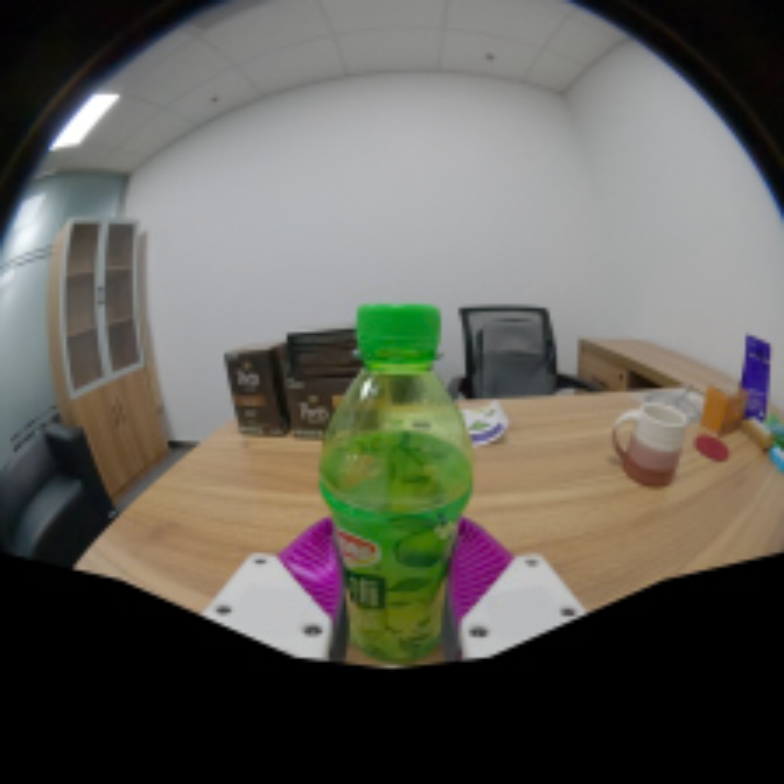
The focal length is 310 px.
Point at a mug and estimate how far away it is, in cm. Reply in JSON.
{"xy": [652, 435], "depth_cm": 24.2}
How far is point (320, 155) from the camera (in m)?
1.354
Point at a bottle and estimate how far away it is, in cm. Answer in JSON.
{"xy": [393, 491], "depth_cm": 8.2}
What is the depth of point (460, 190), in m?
1.366
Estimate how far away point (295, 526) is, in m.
0.273
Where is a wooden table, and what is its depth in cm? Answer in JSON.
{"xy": [211, 526], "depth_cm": 26.1}
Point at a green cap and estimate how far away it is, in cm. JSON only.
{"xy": [397, 337], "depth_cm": 8.6}
